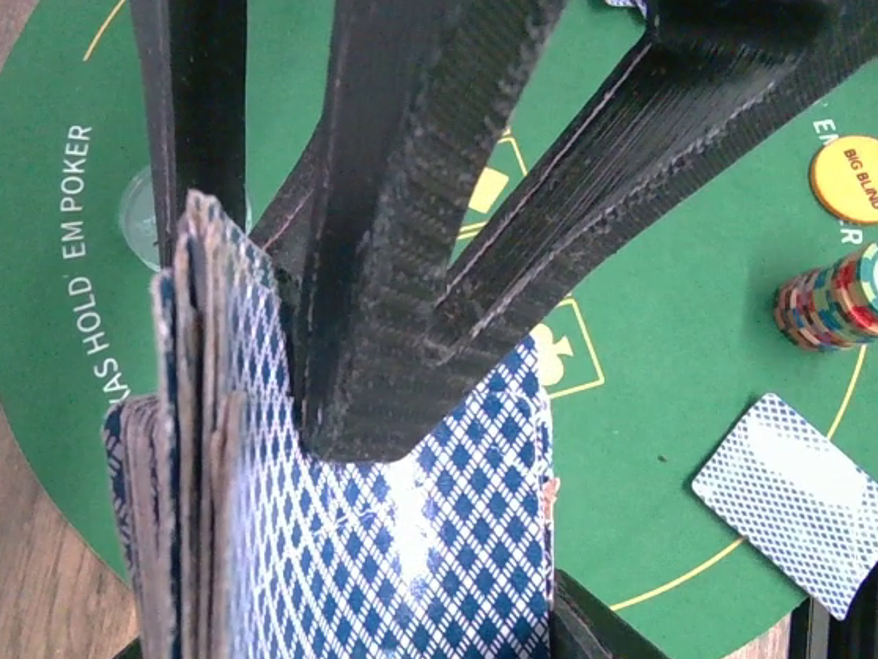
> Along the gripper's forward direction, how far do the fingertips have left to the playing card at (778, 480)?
Approximately 16.3 cm.
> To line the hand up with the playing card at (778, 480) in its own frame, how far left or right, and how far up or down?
Right: 17.9 cm, then down: 8.6 cm.
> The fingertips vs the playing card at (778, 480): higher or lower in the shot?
Lower.
